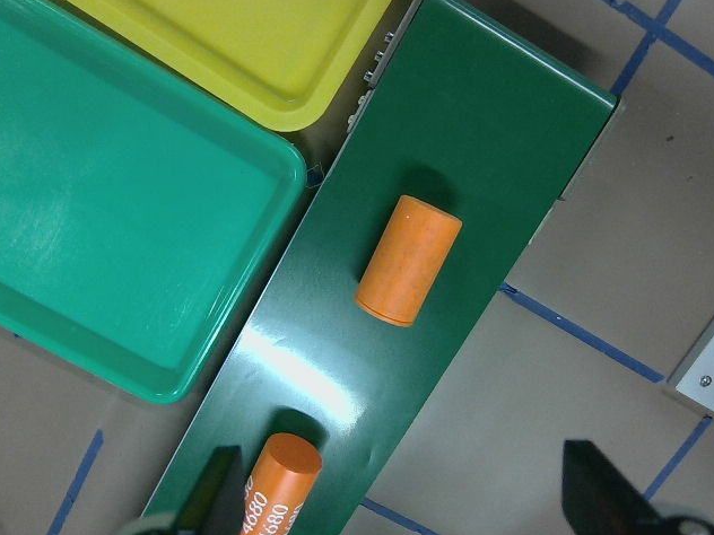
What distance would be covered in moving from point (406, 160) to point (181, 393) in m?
0.272

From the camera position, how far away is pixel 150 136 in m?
0.424

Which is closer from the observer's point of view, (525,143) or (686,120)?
(525,143)

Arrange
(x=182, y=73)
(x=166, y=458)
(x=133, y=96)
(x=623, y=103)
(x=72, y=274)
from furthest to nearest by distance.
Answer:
(x=166, y=458), (x=72, y=274), (x=133, y=96), (x=182, y=73), (x=623, y=103)

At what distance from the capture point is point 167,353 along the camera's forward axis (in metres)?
0.467

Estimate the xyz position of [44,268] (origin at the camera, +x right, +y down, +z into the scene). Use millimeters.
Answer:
(-266, 0, 448)

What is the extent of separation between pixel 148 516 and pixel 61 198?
270 mm

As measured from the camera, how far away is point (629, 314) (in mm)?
462

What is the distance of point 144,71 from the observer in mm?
393

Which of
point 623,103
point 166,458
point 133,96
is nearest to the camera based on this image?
point 623,103

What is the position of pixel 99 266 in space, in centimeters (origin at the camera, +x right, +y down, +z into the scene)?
(-21.9, 0.0, 44.8)

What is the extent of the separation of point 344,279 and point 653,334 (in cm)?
29.1

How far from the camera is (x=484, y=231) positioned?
37.5 centimetres

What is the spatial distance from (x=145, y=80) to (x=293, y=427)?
0.955ft

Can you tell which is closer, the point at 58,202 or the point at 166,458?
the point at 58,202

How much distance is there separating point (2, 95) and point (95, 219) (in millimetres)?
118

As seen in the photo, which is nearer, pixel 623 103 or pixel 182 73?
pixel 623 103

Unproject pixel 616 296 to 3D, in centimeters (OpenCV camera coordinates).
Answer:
(22.7, 2.5, 45.8)

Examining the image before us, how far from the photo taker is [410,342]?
393 mm

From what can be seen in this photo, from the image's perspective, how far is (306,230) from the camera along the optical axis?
37.6cm

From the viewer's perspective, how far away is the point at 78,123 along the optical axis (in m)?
0.422

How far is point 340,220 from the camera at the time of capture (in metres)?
0.375

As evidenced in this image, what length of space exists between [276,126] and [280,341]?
0.162 metres
